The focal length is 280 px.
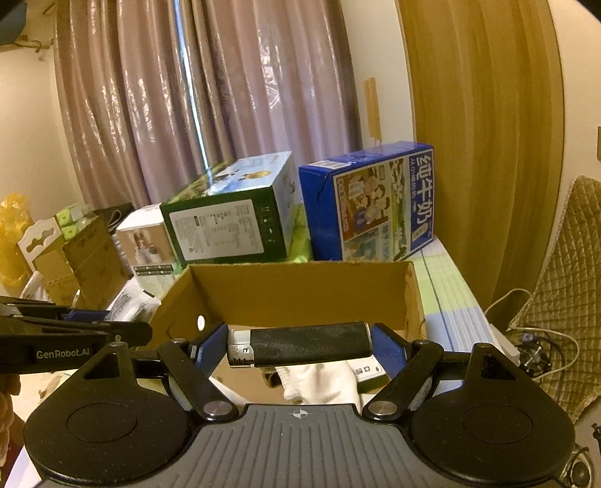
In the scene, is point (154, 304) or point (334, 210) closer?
point (154, 304)

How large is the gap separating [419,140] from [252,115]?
1.020 m

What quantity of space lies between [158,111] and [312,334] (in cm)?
161.0

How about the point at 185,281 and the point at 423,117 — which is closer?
the point at 185,281

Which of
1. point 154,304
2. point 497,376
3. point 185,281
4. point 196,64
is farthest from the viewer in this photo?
point 196,64

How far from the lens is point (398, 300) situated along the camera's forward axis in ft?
1.236

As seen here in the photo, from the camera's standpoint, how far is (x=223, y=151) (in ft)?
4.423

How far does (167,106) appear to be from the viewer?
1221mm

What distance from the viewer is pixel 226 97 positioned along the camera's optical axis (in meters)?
1.224

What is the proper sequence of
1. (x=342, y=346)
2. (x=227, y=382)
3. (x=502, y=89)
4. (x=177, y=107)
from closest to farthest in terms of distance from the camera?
1. (x=342, y=346)
2. (x=227, y=382)
3. (x=502, y=89)
4. (x=177, y=107)

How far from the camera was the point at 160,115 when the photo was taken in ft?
4.150

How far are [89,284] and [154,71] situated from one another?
3.821 feet

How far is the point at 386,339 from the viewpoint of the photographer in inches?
4.61

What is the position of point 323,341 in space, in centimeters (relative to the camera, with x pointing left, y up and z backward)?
(-1.2, -4.0, -13.5)

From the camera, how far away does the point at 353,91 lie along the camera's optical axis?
1.182m

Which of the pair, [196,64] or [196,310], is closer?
[196,310]

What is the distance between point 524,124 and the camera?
0.480m

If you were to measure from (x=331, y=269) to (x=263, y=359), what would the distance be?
255 mm

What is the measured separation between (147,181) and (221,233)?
1328 millimetres

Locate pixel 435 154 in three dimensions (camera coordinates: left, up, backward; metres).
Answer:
(-0.309, 0.241, -0.556)

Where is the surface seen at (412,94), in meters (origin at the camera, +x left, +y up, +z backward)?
(-0.243, 0.356, -0.494)

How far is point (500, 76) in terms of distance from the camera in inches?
16.93

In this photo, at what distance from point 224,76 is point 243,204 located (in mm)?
1160
